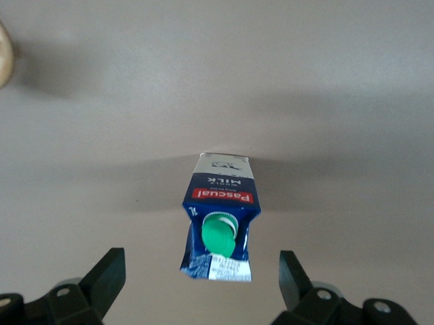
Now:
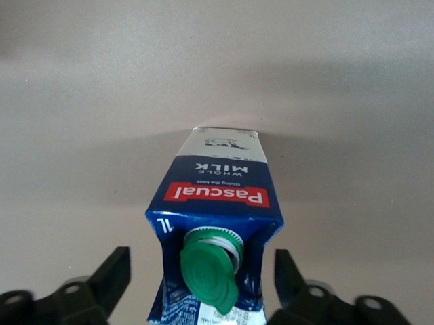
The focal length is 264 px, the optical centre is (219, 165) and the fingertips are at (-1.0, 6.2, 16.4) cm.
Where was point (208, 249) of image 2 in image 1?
[219, 224]
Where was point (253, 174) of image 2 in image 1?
[244, 185]
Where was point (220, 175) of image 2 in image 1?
[223, 185]
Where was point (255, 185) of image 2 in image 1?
[245, 191]
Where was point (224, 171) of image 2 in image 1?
[226, 183]
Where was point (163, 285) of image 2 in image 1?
[190, 245]
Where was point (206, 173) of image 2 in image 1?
[215, 184]
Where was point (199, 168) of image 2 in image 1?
[210, 180]
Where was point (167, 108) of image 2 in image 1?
[182, 138]
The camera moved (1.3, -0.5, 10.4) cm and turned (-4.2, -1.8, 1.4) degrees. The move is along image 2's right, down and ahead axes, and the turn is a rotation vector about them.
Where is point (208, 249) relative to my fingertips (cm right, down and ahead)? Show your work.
Same point in image 1: (219, 224)
Lens distortion: small
Without the rotation = (219, 224) rotated by (4.2, 1.8, -1.4) degrees = (228, 204)
Disparity in y = 204 − 249 = -45 px
Pixels from centre = 204 − 165 = 39 px
Depth = (focal length × move down − pixels from centre × move ahead) / disparity = (264 × (-0.5) − 39 × 10.4) / (-45) = (-132 − 405.6) / (-45) = -537.6 / (-45) = 11.9 cm
Right of the camera = (x − centre x) × depth / focal length = (208 − 219) × 11.9 / 264 = -0.5 cm
Down from the camera = (y − centre y) × depth / focal length = (249 − 165) × 11.9 / 264 = 3.8 cm
From the fingertips = (right, down, depth) − fingertips = (-0.5, 3.8, 11.9) − (-1.0, 6.2, 16.4) = (0.5, -2.4, -4.5) cm
Would closing now pinch that exact spot? no
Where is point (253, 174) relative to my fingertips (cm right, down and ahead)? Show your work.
Same point in image 1: (244, 185)
Lens distortion: small
Without the rotation = (244, 185) rotated by (4.2, 1.8, -1.4) degrees = (253, 165)
Disparity in y = 165 − 174 = -9 px, too small to triangulate
Depth ≈ 17.7 cm
Right of the camera = (x − centre x) × depth / focal length = (253 − 219) × 17.7 / 264 = 2.3 cm
Down from the camera = (y − centre y) × depth / focal length = (174 − 165) × 17.7 / 264 = 0.6 cm
From the fingertips = (right, down, depth) − fingertips = (2.3, 0.6, 17.7) − (-1.0, 6.2, 16.4) = (3.3, -5.6, 1.3) cm
Would closing now pinch that exact spot? no
